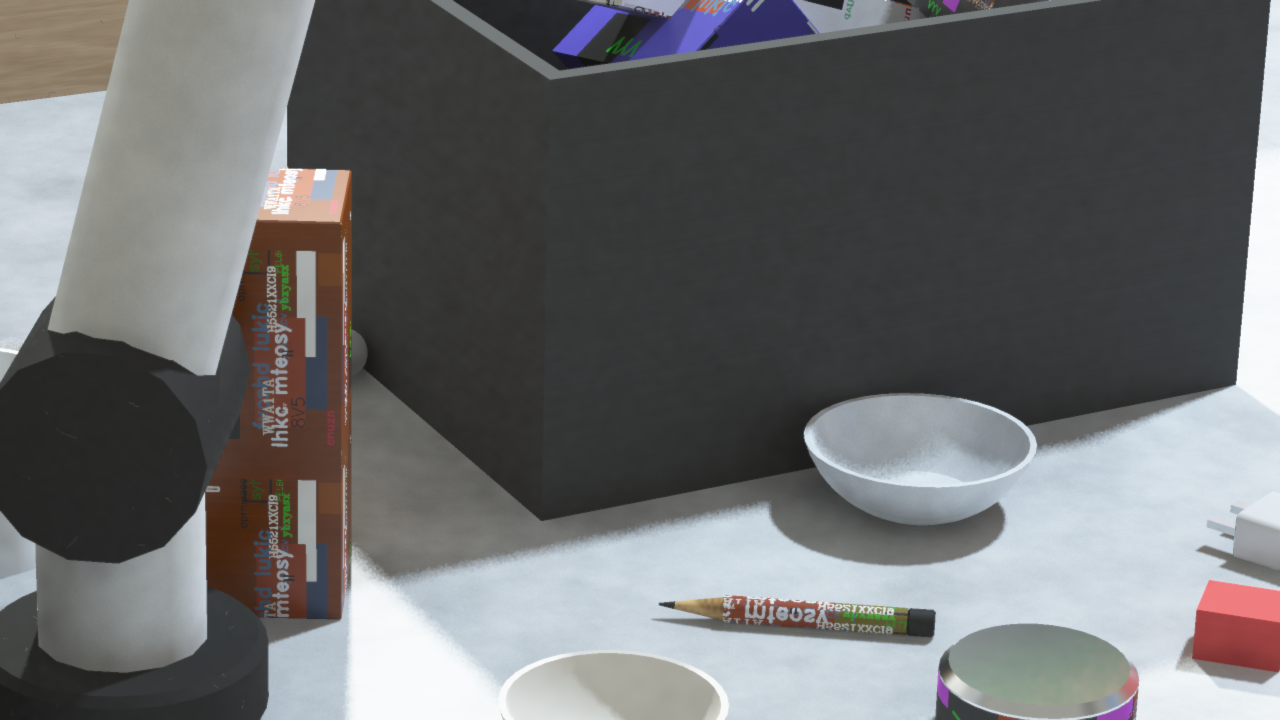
- Say which is nearer to the lens: the bowl at (919,455) or the point at (187,492).
- the point at (187,492)
- Need to know if the point at (1269,262) is further from the camera than the box at (291,409). Return a boolean.
- true
- How far do you reckon the bowl at (919,455) is from the box at (291,409)? Round it.
- 0.4 m
- How far does the point at (283,682) lie from the point of view of this shot? Round it.
- 1.8 m
- Would the marker at (812,615) be more than 0.8 m from the camera in this shot? Return a boolean.
- true
- How far into the scene is the point at (1024,230), counting from the camera? Round it.
- 2.0 m
